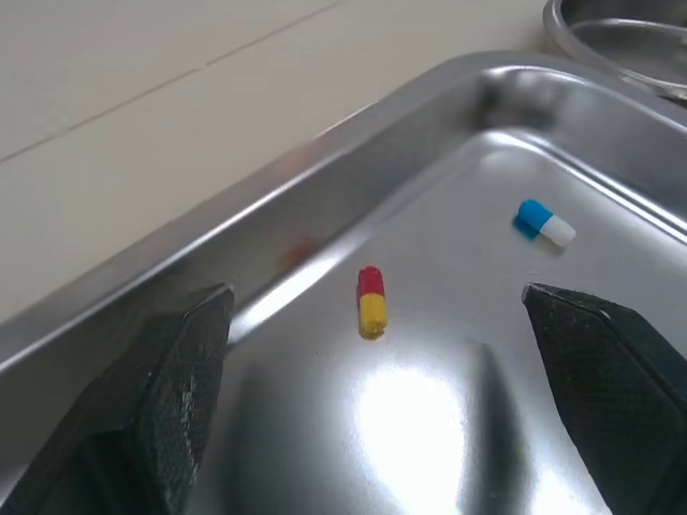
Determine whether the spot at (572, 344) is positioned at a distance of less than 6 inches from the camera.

yes

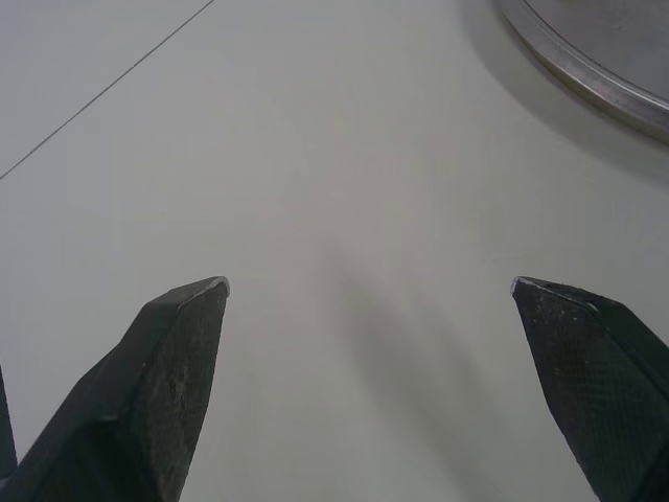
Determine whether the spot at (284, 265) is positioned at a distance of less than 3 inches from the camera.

no

